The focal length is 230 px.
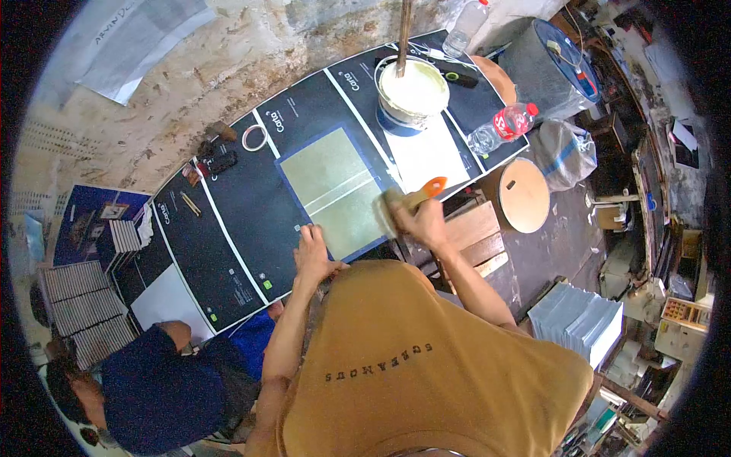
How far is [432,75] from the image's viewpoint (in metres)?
0.525

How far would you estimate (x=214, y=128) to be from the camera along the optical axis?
25.81 inches

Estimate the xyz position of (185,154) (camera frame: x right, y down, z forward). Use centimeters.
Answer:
(-68.7, -27.9, 66.2)

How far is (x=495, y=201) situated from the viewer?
100.2cm

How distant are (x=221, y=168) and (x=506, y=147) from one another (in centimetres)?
104.6

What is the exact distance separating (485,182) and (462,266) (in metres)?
0.754

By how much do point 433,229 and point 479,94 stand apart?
0.677 meters

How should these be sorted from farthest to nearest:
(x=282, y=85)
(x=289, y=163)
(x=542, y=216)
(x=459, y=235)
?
(x=542, y=216) > (x=459, y=235) > (x=282, y=85) > (x=289, y=163)

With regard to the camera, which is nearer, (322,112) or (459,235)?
(322,112)

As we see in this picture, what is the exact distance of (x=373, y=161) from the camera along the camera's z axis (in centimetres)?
70.4

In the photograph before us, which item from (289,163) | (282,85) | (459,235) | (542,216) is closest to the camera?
(289,163)

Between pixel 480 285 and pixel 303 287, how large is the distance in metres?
0.347

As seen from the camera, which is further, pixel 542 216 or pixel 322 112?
pixel 542 216

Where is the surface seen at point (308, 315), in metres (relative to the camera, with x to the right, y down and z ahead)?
(-0.116, 0.179, 0.445)

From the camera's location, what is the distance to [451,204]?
0.898 meters

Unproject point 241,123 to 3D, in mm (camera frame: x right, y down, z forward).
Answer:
(-448, -377, 696)

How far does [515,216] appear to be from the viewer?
1.005m

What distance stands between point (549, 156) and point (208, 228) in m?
1.833

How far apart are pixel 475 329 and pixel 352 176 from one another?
436 mm

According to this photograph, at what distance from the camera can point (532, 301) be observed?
180.5cm

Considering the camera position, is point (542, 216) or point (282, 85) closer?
point (282, 85)

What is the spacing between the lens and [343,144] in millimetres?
575

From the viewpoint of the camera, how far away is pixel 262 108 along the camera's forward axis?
0.703m
